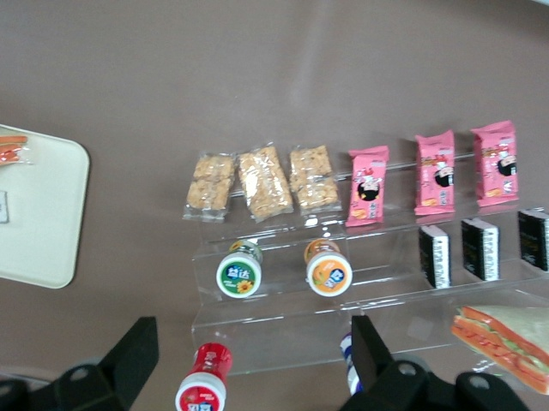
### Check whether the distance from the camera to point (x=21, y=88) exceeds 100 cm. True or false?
false

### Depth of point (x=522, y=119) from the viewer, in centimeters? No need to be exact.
approx. 54 cm

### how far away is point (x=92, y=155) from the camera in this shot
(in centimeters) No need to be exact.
approx. 56 cm

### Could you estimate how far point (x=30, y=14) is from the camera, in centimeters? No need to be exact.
approx. 53 cm

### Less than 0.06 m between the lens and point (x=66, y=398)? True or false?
false

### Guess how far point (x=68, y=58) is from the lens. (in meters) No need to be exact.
approx. 0.54 m

